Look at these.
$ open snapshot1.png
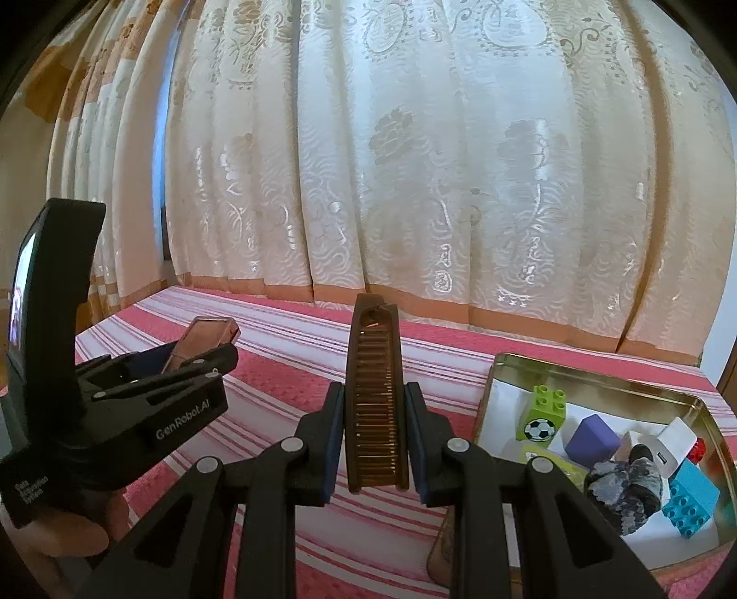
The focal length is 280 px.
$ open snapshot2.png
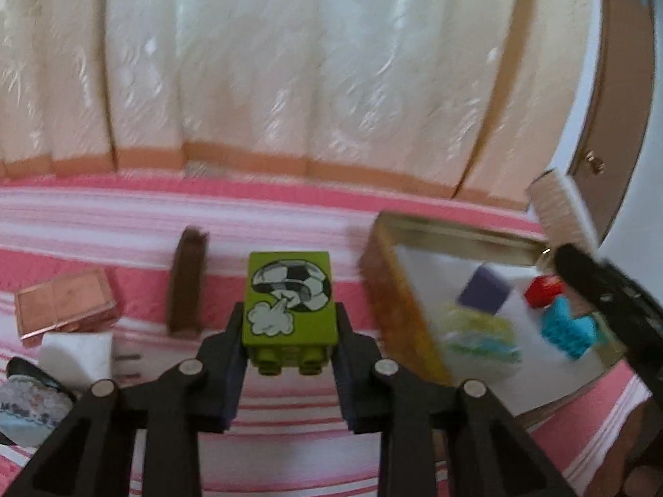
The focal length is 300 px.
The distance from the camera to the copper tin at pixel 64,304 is 15 cm.
